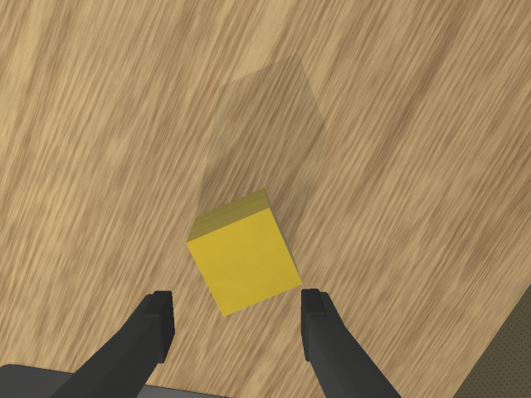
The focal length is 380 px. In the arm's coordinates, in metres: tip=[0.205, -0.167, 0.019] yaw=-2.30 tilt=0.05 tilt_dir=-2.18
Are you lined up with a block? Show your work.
Block: at (243, 253)
Where the gripper would land: (238, 234)
Offset right in the picture ≈ 0.003 m
Offset up in the picture ≈ -0.012 m
Picture right, in the arm's axes = (cos(yaw), sin(yaw)) = (cos(-2.30), sin(-2.30)) = (-0.666, -0.746)
Picture up, in the arm's axes = (-sin(yaw), cos(yaw)) = (0.746, -0.666)
Move = offset right × picture right + offset up × picture up = 0.003 × (-0.666, -0.746) + (-0.012) × (0.746, -0.666) = (-0.011, 0.006) m
New position = tip + move = (0.205, -0.167) + (-0.011, 0.006) = (0.194, -0.161) m
Length of the move = √((-0.011)² + 0.006²) = 0.013 m
Lined up (within 0.02 m)? 0.013 < 0.02, so yes
